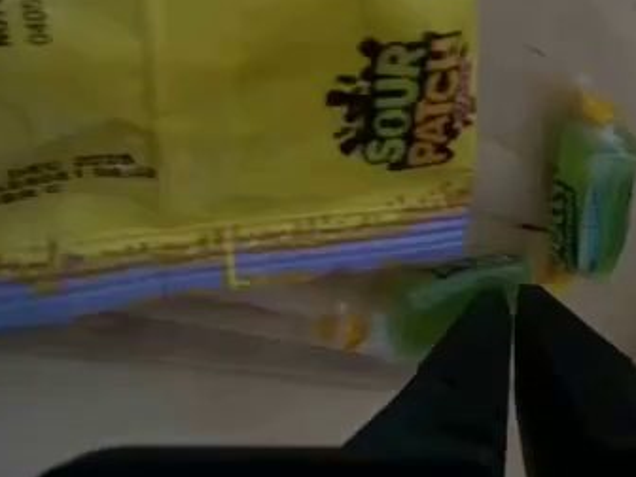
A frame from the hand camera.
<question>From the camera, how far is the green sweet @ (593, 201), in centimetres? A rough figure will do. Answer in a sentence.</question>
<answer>The green sweet @ (593, 201) is at a depth of 10 cm.</answer>
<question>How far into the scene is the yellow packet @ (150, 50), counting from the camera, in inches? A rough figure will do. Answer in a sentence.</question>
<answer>The estimated depth of the yellow packet @ (150, 50) from the camera is 3 in.</answer>
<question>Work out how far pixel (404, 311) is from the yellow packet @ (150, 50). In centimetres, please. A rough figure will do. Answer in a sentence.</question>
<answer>A string stretched from pixel (404, 311) to the yellow packet @ (150, 50) would measure 6 cm.</answer>
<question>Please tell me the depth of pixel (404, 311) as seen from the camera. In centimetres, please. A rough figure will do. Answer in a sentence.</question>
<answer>The camera sees pixel (404, 311) at a depth of 10 cm.</answer>
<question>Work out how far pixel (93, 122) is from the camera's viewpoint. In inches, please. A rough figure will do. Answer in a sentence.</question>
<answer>From the lens, pixel (93, 122) is about 3 in away.</answer>
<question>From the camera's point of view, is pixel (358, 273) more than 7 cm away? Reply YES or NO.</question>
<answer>YES</answer>
